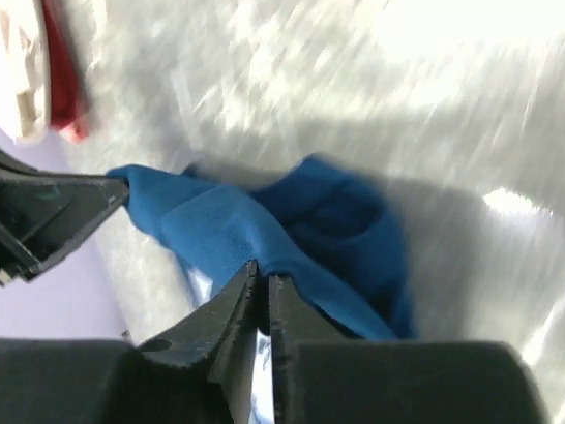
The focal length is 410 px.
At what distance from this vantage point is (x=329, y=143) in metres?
0.20

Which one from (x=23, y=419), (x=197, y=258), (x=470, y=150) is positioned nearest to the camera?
(x=23, y=419)

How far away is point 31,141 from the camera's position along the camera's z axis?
0.46m

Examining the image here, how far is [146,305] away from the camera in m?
0.63

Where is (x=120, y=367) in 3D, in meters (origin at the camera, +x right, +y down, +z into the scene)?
(-0.013, 0.012, 0.032)

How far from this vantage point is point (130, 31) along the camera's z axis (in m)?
0.33

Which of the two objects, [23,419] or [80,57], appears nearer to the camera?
[23,419]

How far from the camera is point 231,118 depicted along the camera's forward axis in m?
0.26

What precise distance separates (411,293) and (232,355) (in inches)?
6.07

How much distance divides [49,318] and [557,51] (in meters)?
0.88

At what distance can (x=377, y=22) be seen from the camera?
0.529ft

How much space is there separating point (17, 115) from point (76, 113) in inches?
2.57

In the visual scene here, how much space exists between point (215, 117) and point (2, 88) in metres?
0.31

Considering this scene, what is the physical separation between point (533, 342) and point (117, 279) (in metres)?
0.69

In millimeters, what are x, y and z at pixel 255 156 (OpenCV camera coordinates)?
(-17, -35, 258)

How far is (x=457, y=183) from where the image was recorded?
0.16 meters

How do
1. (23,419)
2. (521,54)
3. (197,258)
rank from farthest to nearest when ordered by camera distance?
(197,258) > (521,54) > (23,419)

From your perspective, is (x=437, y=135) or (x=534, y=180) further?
(x=437, y=135)

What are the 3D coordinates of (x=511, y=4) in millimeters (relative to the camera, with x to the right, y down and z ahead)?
(70, -64, 125)

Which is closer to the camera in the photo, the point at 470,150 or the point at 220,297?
the point at 220,297

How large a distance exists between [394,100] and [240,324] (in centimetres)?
12.1

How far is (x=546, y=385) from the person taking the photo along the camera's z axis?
16.2 cm

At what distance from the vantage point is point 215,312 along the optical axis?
92 mm
